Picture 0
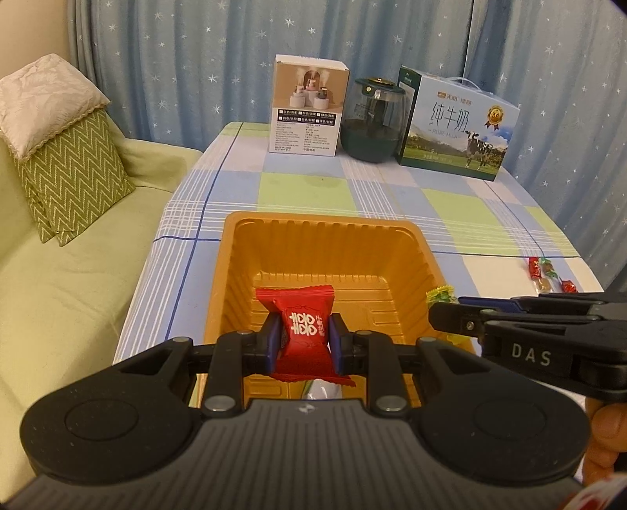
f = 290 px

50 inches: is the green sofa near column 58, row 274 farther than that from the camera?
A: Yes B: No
B
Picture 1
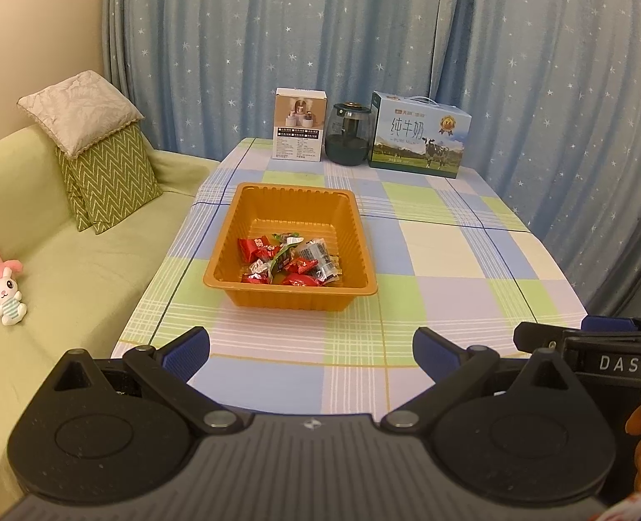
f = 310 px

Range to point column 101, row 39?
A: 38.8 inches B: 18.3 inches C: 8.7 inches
A
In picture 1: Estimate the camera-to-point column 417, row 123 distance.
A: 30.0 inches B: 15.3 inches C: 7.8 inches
A
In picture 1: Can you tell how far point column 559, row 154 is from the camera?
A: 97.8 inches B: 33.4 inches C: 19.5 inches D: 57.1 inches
B
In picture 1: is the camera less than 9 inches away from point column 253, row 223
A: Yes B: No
B
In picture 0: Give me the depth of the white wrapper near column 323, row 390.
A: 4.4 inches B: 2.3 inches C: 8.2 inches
C
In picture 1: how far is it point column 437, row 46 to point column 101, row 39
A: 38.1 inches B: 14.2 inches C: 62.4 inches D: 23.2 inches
C
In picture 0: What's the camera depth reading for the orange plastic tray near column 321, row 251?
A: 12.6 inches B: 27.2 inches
A
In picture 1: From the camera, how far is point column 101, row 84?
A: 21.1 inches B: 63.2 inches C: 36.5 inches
C
